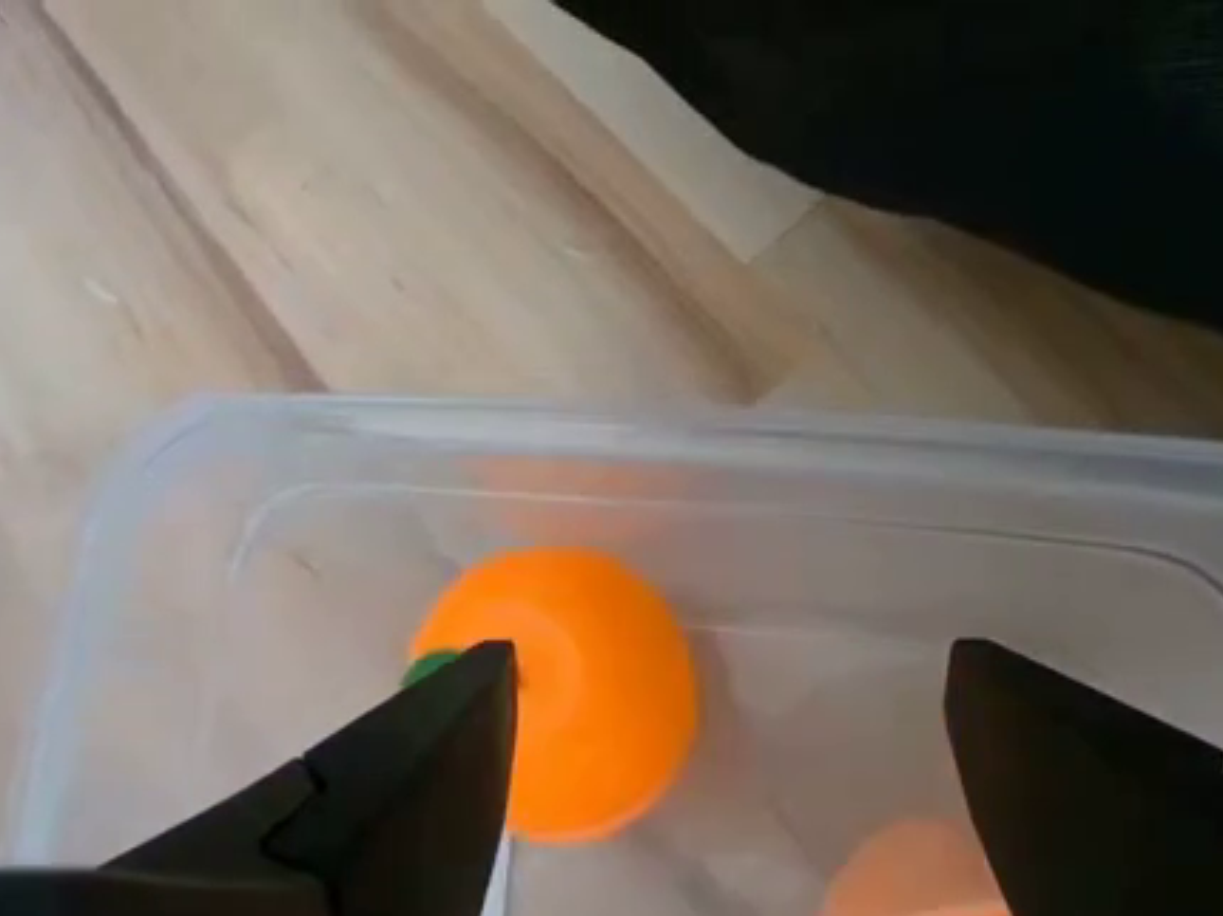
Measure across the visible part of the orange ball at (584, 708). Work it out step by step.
Real size ≈ 5.4 cm
Edge pixels: (489, 558), (649, 810)
Size in the image = √((649 - 489)² + (810 - 558)²) = 299 px
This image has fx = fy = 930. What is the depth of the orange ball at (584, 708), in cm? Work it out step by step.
Depth = focal length · real size / size in the image = 930 · 5.4 / 299 = 16.8 cm
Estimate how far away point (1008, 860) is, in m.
0.092
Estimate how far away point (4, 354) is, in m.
0.257
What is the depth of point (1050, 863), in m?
0.085
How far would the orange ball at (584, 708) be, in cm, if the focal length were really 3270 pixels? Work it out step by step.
Depth = focal length · real size / size in the image = 3270 · 5.4 / 299 = 59.1 cm
